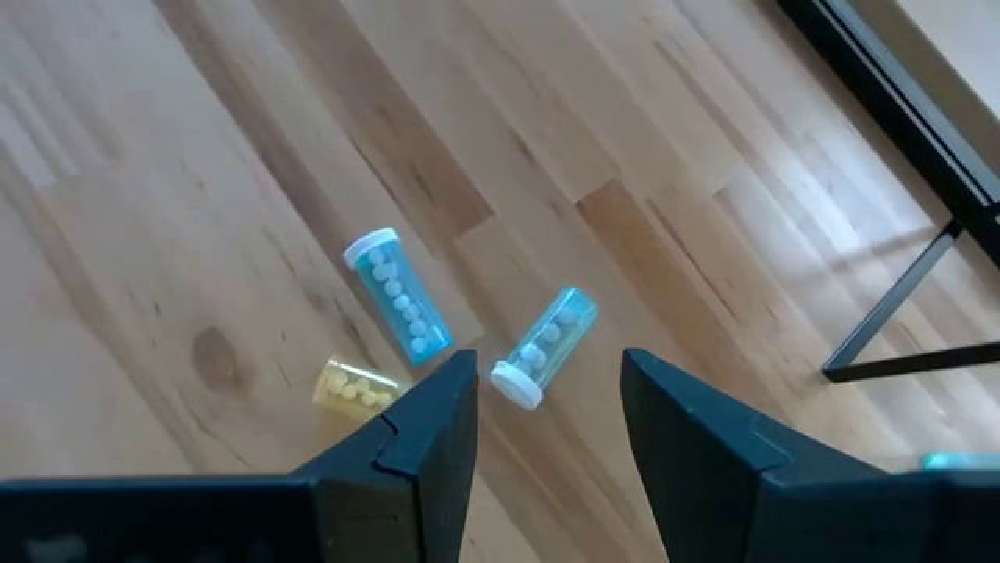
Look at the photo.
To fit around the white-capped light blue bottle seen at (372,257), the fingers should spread 1 inch.
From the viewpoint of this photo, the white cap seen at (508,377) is 9 inches away.
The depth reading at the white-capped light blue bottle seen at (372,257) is 9 inches.
